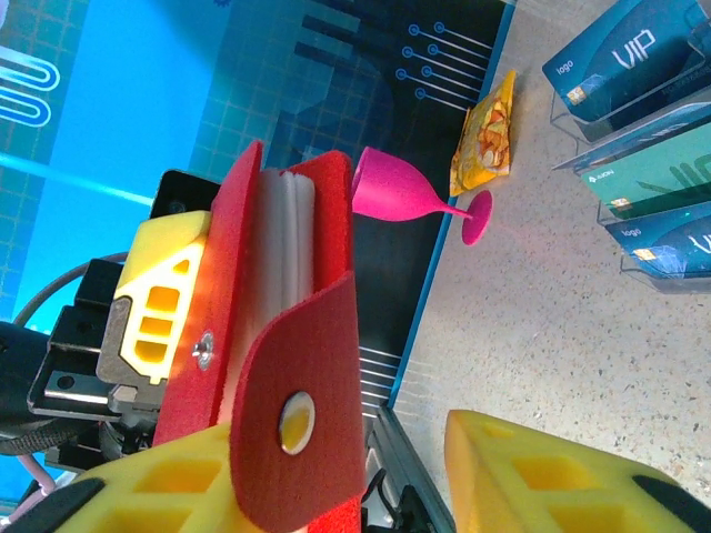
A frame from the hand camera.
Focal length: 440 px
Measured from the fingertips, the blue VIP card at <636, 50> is 223 mm away.
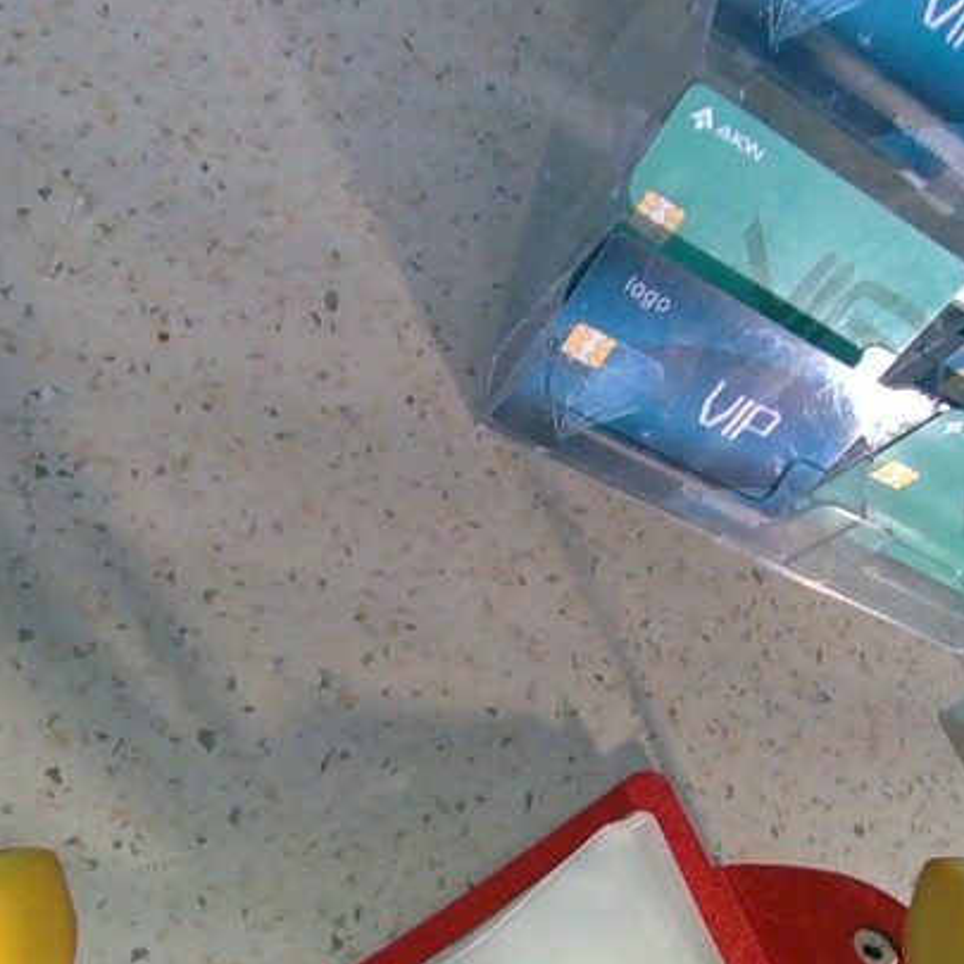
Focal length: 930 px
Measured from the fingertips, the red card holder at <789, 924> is 159 mm away.
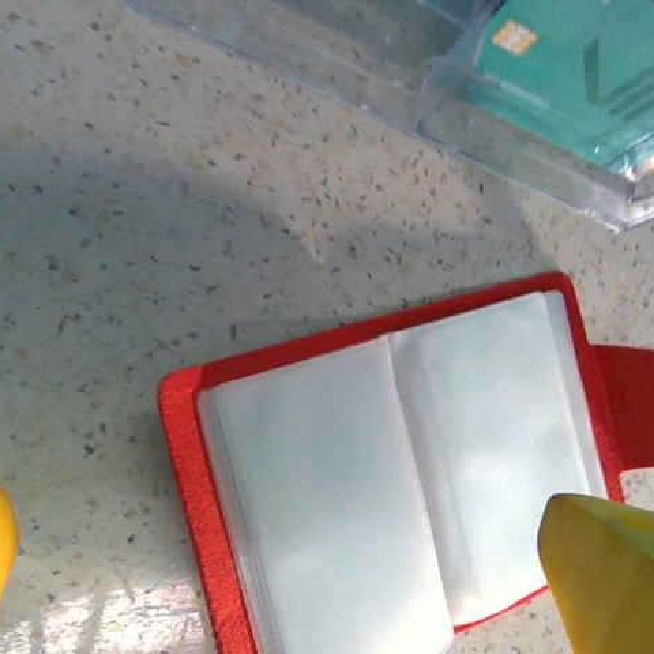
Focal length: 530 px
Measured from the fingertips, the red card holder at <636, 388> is 157 mm away.
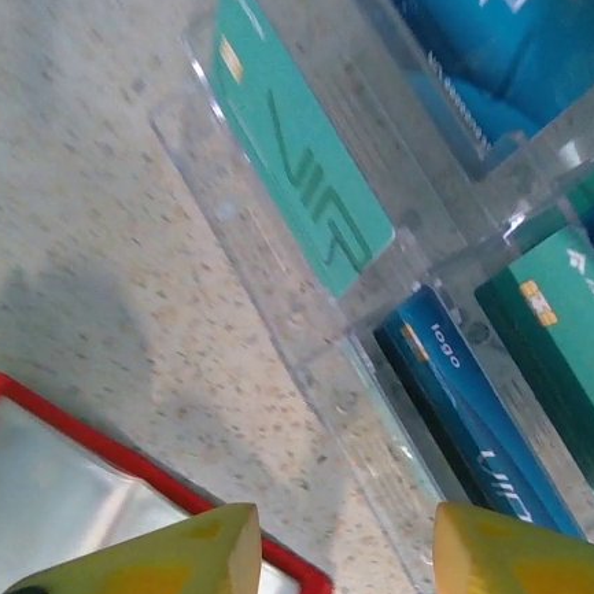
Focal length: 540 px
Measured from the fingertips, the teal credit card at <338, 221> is 84 mm away.
